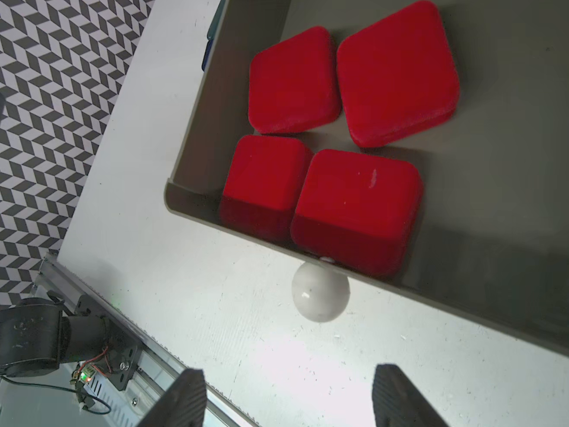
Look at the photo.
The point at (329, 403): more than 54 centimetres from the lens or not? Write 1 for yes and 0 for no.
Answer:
0
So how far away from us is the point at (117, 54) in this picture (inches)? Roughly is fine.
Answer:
25
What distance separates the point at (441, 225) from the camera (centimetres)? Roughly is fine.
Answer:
14
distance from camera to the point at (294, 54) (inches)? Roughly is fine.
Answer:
7
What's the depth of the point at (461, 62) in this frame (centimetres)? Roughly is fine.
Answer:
15
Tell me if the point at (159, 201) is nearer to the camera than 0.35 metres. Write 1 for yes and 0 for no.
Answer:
0
